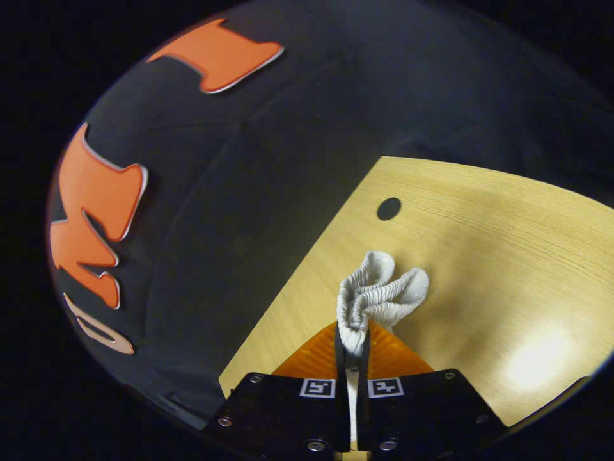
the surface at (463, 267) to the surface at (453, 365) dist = 119 millimetres.
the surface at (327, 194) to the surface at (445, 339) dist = 430 millimetres.
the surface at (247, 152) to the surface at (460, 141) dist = 535 millimetres.
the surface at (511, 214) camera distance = 142 millimetres.
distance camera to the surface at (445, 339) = 138 millimetres.
